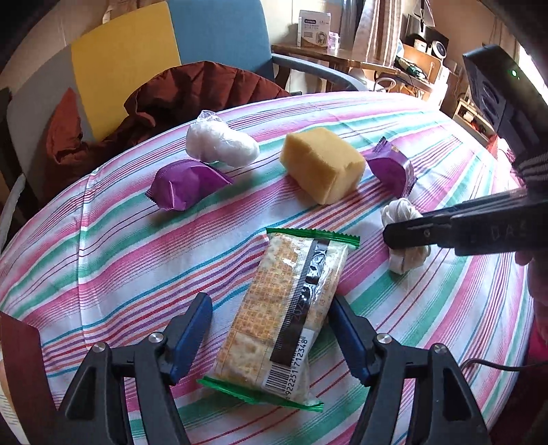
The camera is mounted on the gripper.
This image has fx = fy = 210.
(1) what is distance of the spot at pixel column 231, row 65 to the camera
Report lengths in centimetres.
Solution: The camera is 58.5 cm from the spot at pixel column 231, row 65.
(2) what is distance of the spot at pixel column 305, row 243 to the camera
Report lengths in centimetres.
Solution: The camera is 12.2 cm from the spot at pixel column 305, row 243.
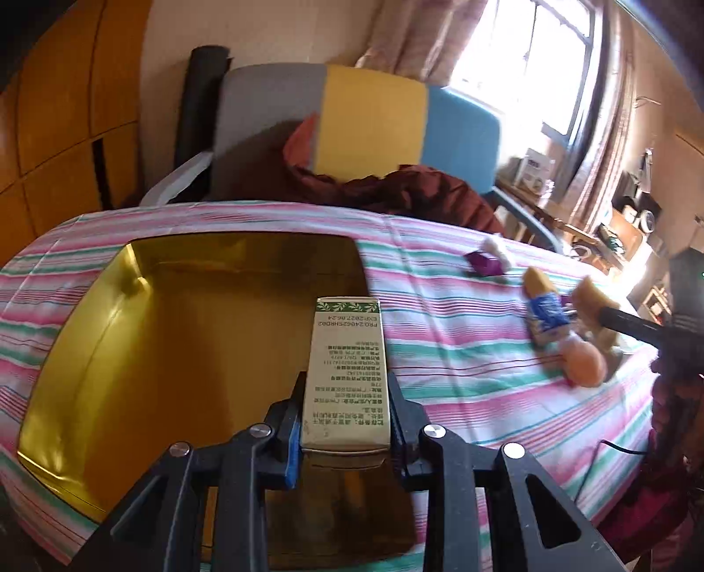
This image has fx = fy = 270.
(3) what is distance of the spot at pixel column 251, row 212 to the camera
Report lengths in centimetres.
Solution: The camera is 40.3 cm from the spot at pixel column 251, row 212.
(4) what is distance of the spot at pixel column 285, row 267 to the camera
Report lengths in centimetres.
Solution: The camera is 29.8 cm from the spot at pixel column 285, row 267.
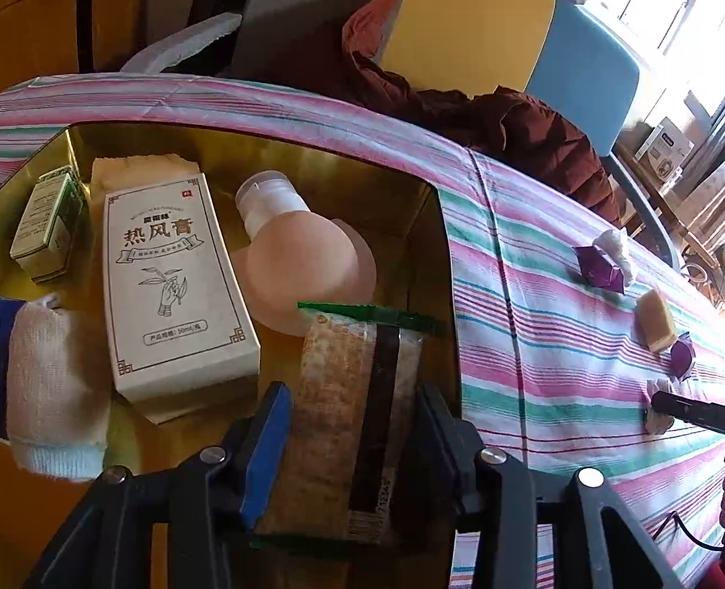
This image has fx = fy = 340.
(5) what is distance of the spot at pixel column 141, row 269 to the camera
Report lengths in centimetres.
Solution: The camera is 10.7 cm from the spot at pixel column 141, row 269.
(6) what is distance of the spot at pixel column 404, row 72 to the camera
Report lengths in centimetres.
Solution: The camera is 72.4 cm from the spot at pixel column 404, row 72.
